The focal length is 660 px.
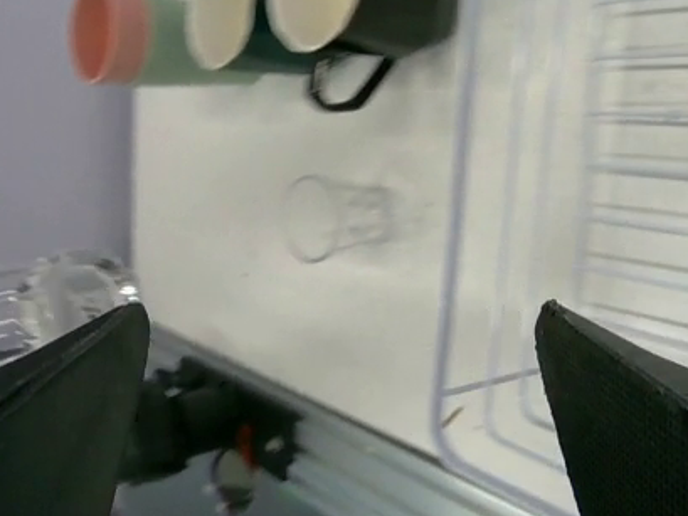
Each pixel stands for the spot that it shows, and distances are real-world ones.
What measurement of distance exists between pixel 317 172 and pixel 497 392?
241 mm

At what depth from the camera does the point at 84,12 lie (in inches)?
21.60

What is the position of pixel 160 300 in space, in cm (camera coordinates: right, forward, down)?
(-22.1, 80.1, 5.0)

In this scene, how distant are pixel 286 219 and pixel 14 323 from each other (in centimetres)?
39.3

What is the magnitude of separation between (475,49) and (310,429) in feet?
1.178

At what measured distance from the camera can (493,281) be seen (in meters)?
0.453

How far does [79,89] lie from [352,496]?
58.3 cm

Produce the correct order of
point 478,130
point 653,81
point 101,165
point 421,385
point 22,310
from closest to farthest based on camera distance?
point 22,310, point 653,81, point 478,130, point 421,385, point 101,165

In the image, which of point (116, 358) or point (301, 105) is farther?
point (301, 105)

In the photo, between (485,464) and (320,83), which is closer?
(320,83)

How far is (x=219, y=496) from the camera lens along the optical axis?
696mm

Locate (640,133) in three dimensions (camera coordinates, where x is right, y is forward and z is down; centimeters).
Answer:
(16.8, 37.1, -7.1)

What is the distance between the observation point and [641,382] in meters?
0.096

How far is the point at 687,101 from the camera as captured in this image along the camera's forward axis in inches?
13.82

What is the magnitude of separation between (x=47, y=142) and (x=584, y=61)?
0.648m

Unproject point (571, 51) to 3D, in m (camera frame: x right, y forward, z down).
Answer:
(0.139, 0.396, -0.126)

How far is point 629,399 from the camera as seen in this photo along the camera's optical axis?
10.0 centimetres

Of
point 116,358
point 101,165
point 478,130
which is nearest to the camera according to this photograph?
point 116,358

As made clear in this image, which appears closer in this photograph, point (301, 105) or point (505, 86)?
point (505, 86)

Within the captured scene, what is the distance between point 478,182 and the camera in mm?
454

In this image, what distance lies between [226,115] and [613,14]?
1.329ft

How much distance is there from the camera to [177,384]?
0.703 m

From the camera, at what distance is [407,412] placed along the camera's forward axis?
521 mm
